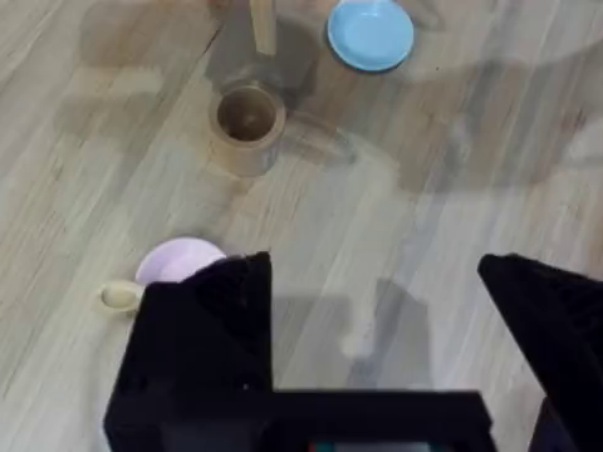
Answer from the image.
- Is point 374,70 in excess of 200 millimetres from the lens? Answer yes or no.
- Yes
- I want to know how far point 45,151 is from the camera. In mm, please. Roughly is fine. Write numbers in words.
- Three hundred seventy millimetres
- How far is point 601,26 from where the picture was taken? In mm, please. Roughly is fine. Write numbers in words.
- Four hundred sixty-seven millimetres
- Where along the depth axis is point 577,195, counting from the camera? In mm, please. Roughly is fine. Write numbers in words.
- Four hundred twenty-two millimetres
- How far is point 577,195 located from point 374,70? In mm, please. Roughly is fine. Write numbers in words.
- Two hundred ten millimetres
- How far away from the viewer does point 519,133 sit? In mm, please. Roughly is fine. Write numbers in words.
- Four hundred twenty-eight millimetres
